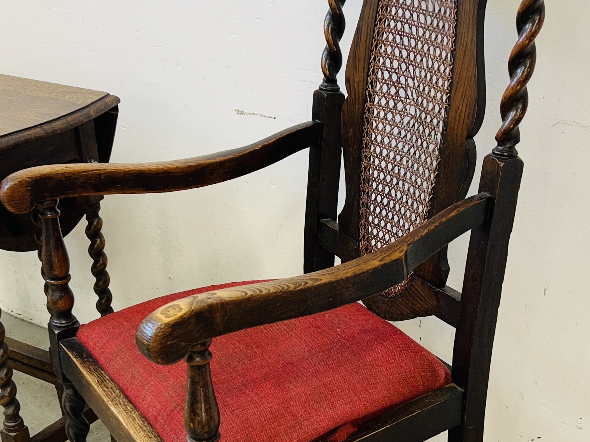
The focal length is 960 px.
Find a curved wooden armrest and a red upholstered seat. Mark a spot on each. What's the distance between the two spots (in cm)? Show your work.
Curved wooden armrest: pixel (302, 288), depth ~ 106.8 cm
Red upholstered seat: pixel (272, 381), depth ~ 123.5 cm
Offset across the image ~ 12.1 cm
Depth offset = 123.5 - 106.8 = 16.7 cm
Distance = sqrt(offset across the image**2 + depth offset**2) = sqrt(12.1**2 + 16.7**2) = 20.6 cm
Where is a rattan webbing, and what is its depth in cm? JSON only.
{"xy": [408, 72], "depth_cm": 131.3}
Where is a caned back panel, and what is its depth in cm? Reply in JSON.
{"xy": [415, 67], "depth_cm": 129.8}
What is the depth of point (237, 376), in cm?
123.8
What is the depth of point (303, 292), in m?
1.070
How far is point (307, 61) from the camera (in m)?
1.639
